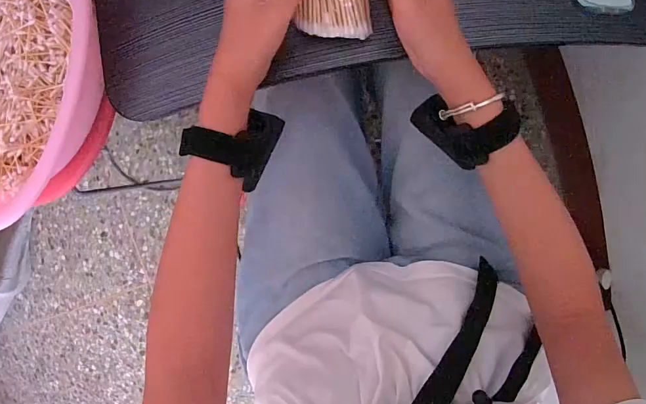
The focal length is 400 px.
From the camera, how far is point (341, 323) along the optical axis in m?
0.369

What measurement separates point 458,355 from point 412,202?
0.177 m

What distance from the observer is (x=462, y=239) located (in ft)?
1.294

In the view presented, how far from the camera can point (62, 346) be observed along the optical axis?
0.931 meters

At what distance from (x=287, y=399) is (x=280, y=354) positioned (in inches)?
1.91

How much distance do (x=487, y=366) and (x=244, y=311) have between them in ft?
0.889

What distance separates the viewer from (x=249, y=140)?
0.312 m

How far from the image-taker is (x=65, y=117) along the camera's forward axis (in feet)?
0.945

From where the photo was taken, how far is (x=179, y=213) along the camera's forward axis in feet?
0.906

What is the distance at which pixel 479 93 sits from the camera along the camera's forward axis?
26.6 cm

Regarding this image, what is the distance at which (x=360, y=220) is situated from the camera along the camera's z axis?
441 millimetres

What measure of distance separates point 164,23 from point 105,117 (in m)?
0.146

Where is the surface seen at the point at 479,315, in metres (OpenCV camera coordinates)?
(0.144, 0.099, 0.336)

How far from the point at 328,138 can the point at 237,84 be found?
17.1 cm

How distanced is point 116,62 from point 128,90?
0.034 meters

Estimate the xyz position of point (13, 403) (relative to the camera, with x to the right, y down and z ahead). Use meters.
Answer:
(-1.109, 0.694, 0.989)

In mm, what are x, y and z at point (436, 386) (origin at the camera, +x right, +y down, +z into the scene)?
(98, 152, 303)

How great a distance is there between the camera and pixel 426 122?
1.121ft
